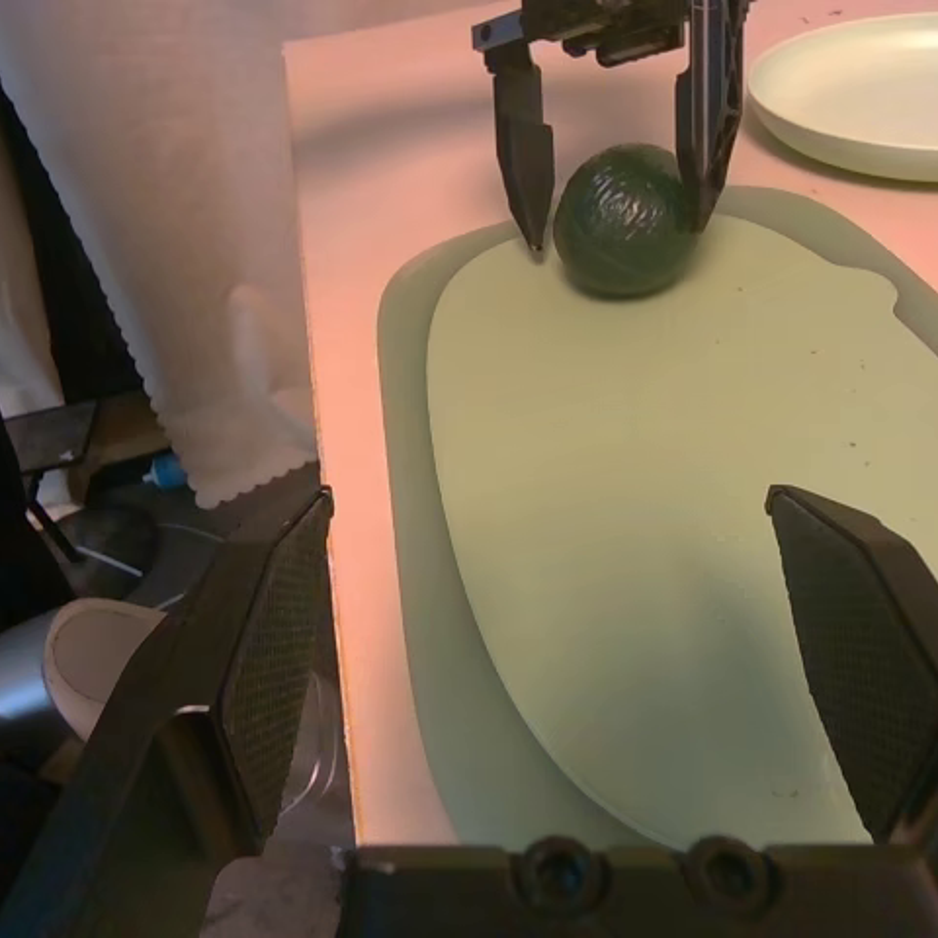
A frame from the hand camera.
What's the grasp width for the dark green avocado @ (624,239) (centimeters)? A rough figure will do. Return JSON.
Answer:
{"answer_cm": 5}
